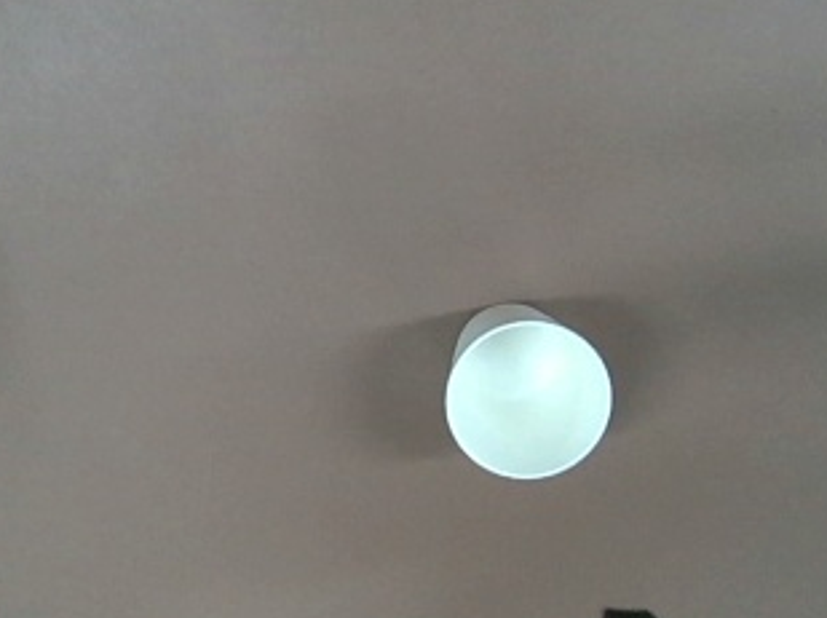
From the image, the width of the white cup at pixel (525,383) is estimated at 0.075 m.
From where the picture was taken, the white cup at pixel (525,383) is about 0.485 m away.
